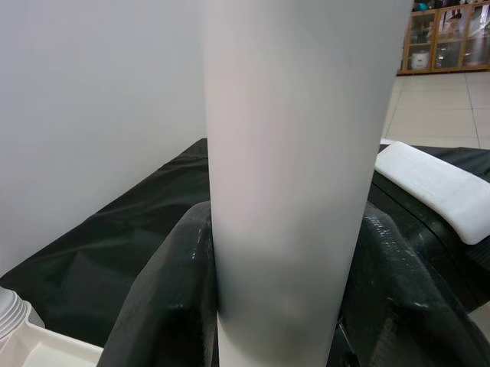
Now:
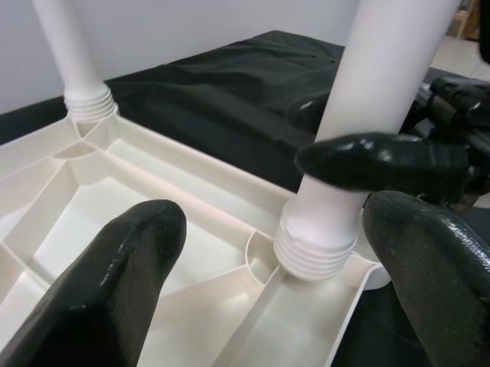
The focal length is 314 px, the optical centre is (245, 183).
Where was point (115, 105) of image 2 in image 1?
[28, 308]
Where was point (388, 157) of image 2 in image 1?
out of view
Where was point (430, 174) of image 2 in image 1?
out of view
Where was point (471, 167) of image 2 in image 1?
out of view
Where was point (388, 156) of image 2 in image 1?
out of view
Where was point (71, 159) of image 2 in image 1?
out of view
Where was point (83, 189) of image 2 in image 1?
out of view
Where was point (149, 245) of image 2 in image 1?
on the gripper
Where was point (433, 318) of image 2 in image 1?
on the gripper
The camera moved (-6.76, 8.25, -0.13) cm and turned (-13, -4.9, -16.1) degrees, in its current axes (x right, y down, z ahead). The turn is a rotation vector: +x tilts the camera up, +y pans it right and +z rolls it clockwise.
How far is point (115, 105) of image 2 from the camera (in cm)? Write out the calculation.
In image 1: (28, 308)
Lens distortion: small
Corrected for the turn = (28, 308) rotated by (13, 4.9, 16.1) degrees = (59, 173)
Parallax in y = 173 - 105 = 68 px
Pixels from centre = 173 - 183 = -10 px
Depth = (focal length × move down - pixels from centre × move ahead) / parallax = (314 × 8.25 - (-10) × (-0.13)) / 68 = (2590.5 - 1.3) / 68 = 2589.2 / 68 = 38.1 cm
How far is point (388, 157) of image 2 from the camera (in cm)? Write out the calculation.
In image 1: out of view, so can't triangulate
Depth ≈ 13.5 cm
